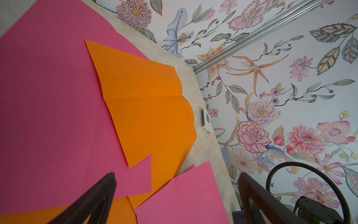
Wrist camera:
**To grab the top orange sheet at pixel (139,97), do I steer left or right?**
left

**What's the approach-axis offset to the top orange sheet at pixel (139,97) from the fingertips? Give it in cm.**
18.8 cm

